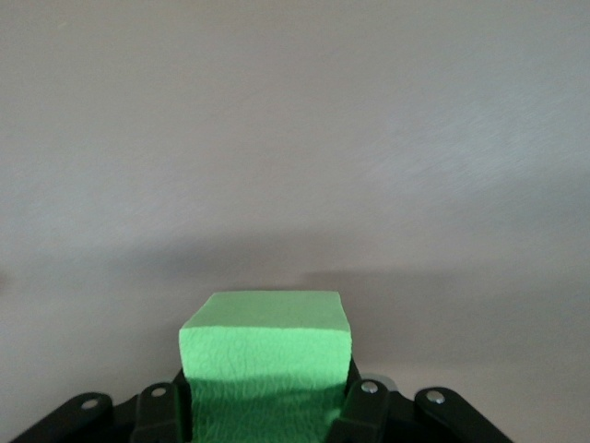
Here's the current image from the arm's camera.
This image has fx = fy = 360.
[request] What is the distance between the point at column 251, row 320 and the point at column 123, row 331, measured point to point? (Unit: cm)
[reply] 16.8 cm
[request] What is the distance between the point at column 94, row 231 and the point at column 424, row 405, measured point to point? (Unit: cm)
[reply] 23.4 cm
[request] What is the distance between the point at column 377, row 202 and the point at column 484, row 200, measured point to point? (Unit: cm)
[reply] 6.5 cm
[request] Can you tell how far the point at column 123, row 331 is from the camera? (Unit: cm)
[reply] 24.8 cm
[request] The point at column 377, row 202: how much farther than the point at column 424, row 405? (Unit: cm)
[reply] 12.2 cm
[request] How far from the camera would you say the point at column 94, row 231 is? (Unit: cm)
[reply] 24.6 cm
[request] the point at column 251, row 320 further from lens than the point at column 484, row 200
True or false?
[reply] False
